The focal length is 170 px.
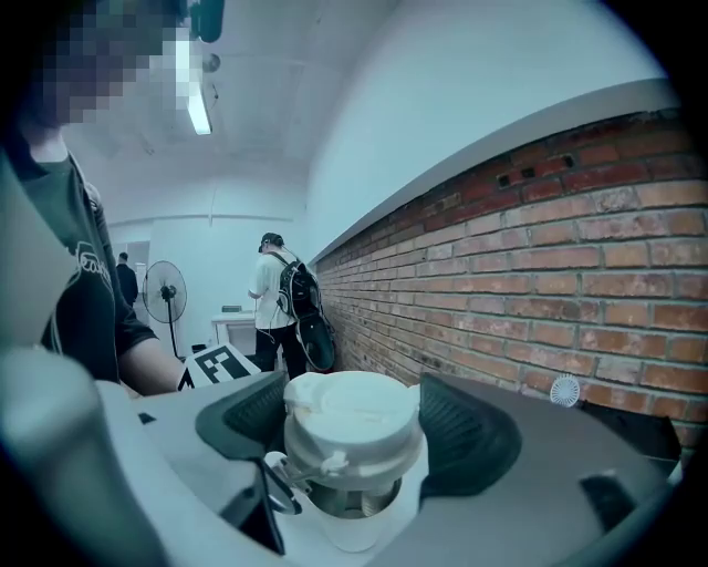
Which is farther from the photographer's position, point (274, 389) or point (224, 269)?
point (224, 269)

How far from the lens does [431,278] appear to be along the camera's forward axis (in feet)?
1.908

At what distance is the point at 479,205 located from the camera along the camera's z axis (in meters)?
0.401

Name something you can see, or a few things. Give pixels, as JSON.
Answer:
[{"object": "ceiling strip light", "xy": [198, 111]}, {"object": "standing fan", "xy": [165, 292]}, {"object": "backpack", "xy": [281, 299]}]

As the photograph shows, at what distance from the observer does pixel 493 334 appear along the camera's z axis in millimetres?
372

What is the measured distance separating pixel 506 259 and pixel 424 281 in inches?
11.95

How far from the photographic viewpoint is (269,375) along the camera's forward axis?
0.244ft

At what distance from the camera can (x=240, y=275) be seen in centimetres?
194.0

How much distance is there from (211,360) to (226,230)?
2428mm

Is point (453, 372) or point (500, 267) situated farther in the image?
point (453, 372)

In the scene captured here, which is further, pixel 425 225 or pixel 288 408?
pixel 425 225

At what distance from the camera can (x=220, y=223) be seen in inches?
70.70

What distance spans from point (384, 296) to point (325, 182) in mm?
1229

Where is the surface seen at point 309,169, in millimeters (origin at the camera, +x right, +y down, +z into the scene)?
(-725, -1887, 2350)

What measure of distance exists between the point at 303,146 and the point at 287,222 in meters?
1.133

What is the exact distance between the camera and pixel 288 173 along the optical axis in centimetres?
222.4

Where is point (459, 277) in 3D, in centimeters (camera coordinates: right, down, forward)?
(33.7, -2.8, 48.0)

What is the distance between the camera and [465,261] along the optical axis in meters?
0.461
